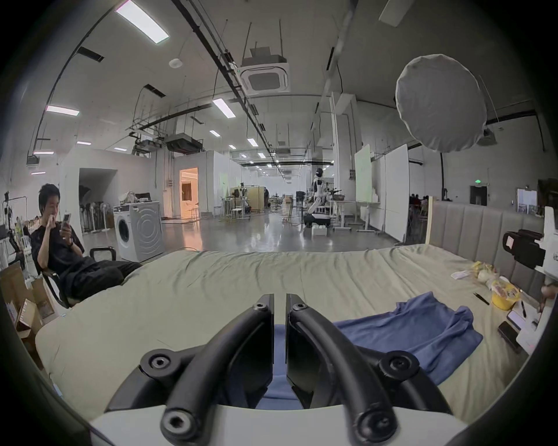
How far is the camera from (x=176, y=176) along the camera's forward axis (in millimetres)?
6627

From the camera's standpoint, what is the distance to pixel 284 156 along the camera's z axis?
25.354 feet

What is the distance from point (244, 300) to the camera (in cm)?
52.1

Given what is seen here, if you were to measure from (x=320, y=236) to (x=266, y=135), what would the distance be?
6.579 meters

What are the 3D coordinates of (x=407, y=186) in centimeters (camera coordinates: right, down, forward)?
(213.2, -61.3, 216.4)

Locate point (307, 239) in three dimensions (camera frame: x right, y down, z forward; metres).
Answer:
(0.568, 0.317, 3.308)

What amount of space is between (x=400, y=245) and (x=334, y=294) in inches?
103.68

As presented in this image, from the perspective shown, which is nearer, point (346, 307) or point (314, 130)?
point (346, 307)

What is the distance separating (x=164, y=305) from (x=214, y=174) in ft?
23.162

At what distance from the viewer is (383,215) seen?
10.577 feet

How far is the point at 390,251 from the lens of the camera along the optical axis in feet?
3.017

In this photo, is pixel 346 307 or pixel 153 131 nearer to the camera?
pixel 346 307

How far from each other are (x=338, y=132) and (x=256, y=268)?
6.324 metres

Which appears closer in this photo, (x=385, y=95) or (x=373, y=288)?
(x=373, y=288)

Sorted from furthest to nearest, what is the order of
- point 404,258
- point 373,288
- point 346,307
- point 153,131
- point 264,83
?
point 153,131 → point 264,83 → point 404,258 → point 373,288 → point 346,307

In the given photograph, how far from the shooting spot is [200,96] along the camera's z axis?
436.5cm

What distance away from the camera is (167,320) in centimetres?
36.7

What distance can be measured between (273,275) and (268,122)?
811.6cm

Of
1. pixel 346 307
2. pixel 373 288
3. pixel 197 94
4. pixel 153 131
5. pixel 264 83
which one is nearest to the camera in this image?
pixel 346 307

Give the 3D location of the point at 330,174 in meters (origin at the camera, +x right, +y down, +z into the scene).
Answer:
(2.422, -2.363, 7.403)

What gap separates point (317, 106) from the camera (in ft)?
18.247

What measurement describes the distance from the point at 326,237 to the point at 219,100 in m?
4.244

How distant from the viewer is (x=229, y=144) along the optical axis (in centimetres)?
741.2
